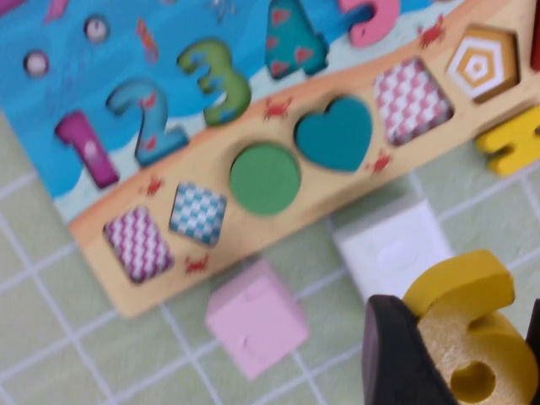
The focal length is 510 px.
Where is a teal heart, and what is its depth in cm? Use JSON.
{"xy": [336, 133], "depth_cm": 24.7}
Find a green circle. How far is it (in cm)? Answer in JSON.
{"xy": [265, 177], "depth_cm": 25.0}
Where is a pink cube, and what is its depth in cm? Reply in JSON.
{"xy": [256, 317], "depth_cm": 23.3}
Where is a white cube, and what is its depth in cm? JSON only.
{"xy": [394, 248], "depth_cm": 23.8}
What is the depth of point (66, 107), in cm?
25.2
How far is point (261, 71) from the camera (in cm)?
25.0
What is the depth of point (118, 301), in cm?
26.4
